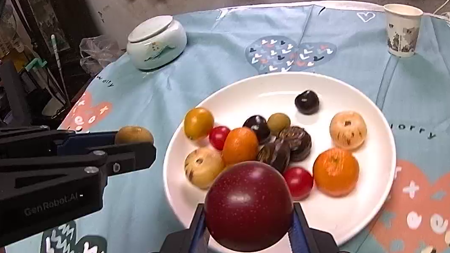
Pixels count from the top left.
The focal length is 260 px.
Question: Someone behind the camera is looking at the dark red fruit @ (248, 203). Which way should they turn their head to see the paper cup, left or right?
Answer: right

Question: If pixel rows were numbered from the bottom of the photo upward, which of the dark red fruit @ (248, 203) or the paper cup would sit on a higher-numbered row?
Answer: the paper cup

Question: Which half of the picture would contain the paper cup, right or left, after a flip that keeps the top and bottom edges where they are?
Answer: left

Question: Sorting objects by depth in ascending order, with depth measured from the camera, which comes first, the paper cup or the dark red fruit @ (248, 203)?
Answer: the dark red fruit

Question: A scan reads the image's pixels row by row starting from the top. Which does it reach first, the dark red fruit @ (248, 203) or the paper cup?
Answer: the paper cup

